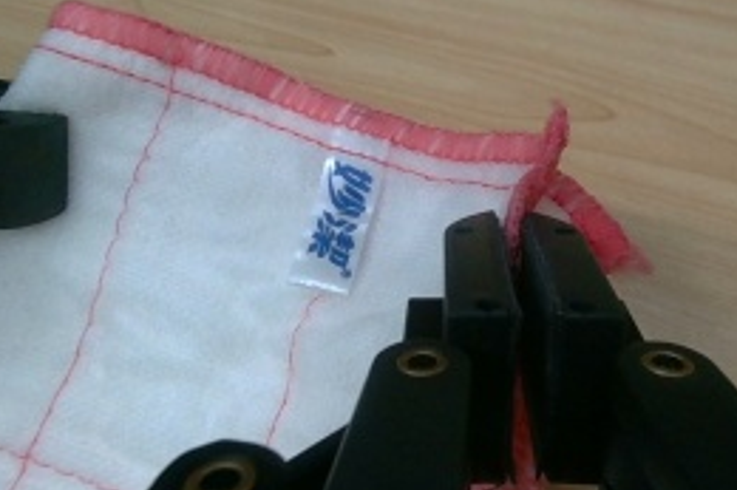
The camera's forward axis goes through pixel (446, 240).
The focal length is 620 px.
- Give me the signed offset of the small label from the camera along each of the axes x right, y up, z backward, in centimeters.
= [-2.2, -0.5, -10.9]
